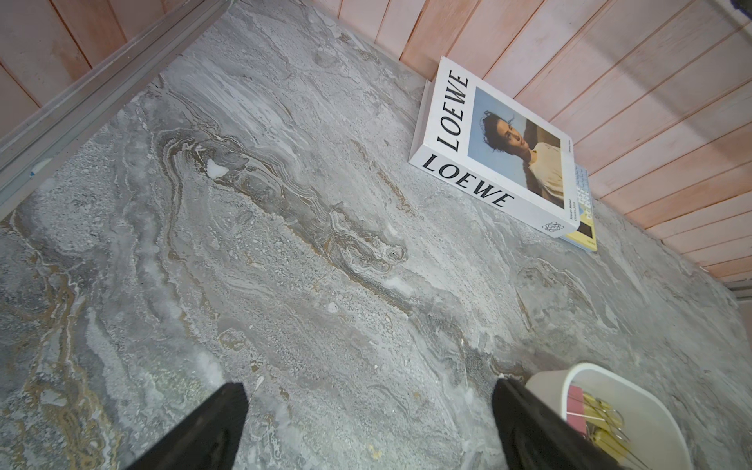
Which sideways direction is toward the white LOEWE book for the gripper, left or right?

right

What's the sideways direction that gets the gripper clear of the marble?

right

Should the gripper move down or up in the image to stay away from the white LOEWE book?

down

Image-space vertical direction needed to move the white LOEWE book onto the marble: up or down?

down

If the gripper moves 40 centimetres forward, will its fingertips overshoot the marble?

Yes.

